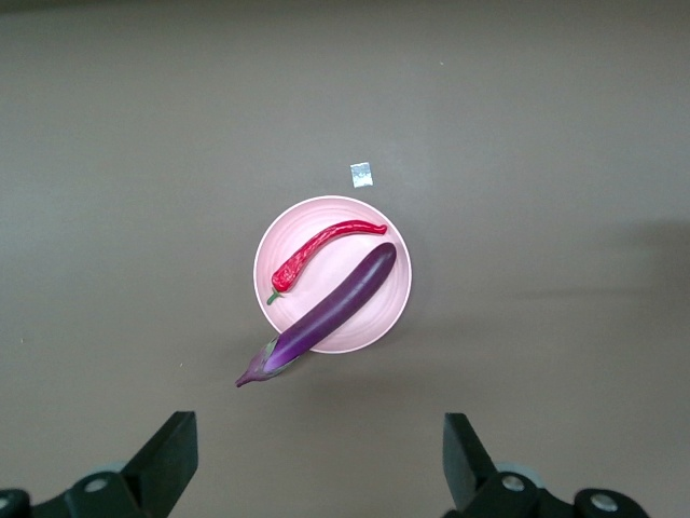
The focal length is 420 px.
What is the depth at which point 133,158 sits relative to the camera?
549 millimetres

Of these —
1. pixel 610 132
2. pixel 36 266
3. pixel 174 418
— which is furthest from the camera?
pixel 36 266

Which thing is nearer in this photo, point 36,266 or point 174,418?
point 174,418

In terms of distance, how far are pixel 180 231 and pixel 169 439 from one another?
46.6 centimetres

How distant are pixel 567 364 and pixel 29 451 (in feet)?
2.432

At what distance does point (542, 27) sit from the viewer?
520mm

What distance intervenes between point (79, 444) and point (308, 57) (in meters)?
0.608

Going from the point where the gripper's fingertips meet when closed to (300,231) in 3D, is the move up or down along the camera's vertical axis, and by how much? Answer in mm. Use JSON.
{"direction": "up", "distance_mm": 103}

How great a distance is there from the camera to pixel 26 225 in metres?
0.561

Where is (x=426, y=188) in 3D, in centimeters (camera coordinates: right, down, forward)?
(10.0, -9.7, 53.7)

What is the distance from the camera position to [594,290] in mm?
534

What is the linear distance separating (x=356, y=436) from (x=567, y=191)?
421 mm

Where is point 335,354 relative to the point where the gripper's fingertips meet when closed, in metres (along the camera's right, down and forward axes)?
(-0.006, 0.058, 0.389)

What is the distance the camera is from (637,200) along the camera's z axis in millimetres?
526

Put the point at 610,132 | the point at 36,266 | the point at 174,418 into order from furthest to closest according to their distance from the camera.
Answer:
1. the point at 36,266
2. the point at 610,132
3. the point at 174,418

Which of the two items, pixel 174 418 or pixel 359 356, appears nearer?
pixel 174 418

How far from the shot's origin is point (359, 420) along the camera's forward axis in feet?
1.824

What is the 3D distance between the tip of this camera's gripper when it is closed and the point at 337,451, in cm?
43.8

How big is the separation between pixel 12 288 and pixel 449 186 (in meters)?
0.604

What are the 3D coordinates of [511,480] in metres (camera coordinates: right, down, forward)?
(0.041, 0.055, 0.104)

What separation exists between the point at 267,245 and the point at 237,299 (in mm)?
89

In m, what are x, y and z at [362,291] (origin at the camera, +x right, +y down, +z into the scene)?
(0.017, 0.033, 0.493)

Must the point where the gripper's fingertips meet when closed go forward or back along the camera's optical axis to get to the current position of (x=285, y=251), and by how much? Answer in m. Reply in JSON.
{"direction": "forward", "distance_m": 0.370}

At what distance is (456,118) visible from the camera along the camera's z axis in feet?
1.740

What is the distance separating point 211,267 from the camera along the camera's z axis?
553mm

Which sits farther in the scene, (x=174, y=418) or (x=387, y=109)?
(x=387, y=109)

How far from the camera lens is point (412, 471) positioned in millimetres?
556
